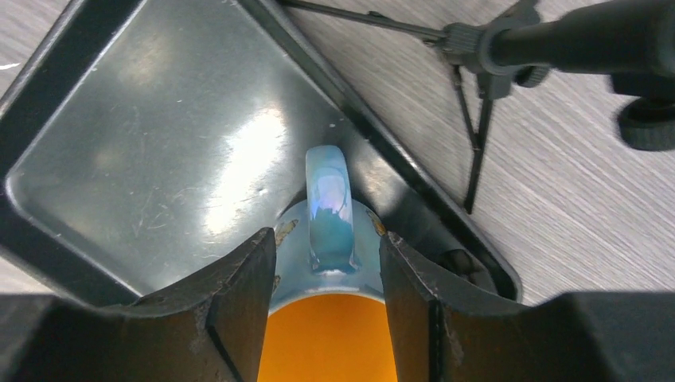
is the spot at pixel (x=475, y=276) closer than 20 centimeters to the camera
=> Yes.
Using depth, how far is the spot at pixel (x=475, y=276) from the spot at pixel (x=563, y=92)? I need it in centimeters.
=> 14.3 centimeters.
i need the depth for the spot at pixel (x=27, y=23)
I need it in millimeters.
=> 200 millimeters.
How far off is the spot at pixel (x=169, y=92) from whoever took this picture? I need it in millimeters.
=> 216 millimeters.
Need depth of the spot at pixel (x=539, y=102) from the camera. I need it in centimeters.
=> 22.5 centimeters.
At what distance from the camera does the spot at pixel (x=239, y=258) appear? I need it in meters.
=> 0.107 meters.
